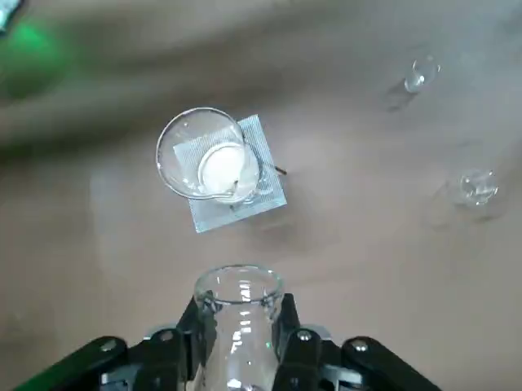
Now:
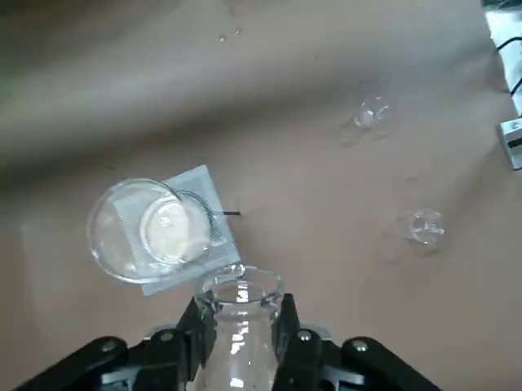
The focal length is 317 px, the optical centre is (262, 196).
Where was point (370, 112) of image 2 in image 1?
[421, 78]
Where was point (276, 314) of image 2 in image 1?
on the gripper
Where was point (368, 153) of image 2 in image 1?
[417, 117]
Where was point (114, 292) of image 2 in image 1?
[167, 242]
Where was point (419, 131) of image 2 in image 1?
[473, 94]
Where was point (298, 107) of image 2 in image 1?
[347, 71]
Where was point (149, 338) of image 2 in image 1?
on the gripper
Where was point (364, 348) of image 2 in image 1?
on the gripper
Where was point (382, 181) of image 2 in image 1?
[431, 144]
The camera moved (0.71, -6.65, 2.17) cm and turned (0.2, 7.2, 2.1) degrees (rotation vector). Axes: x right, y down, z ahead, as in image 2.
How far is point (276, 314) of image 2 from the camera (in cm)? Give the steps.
In image 1: it moves with the camera, so can't triangulate
Estimated depth ≈ 13.2 cm
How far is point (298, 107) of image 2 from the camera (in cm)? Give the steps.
In image 1: (347, 71)
Lens distortion: small
Corrected for the turn = (347, 71) rotated by (-0.2, -7.2, -2.1) degrees = (301, 73)
Shift in y = 73 − 107 = -34 px
Pixels from centre = 73 − 196 = -123 px
Depth = (focal length × move down − pixels from centre × move ahead) ÷ shift = (317 × (-6.65) − (-123) × 2.17) ÷ (-34) = (-2108.05 − (-266.91)) ÷ (-34) = -1841.14 ÷ (-34) = 54.2 cm
